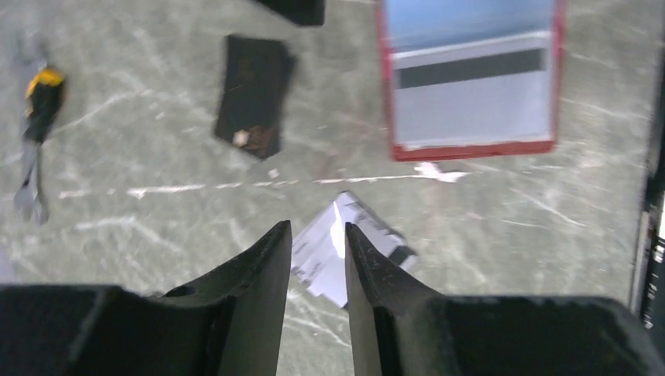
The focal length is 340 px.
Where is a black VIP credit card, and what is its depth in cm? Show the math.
Location: (259, 59)
Edge pixels: (246, 151), (262, 39)
Apparent size = sqrt((262 - 246)^2 + (151 - 39)^2) = 113 px
Physical size: about 8.9 cm
Distance = focal length * physical size / apparent size = 340 * 8.9 / 113 = 26.8 cm
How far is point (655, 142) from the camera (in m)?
0.198
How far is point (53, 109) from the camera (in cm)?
33.5
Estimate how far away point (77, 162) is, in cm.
36.2
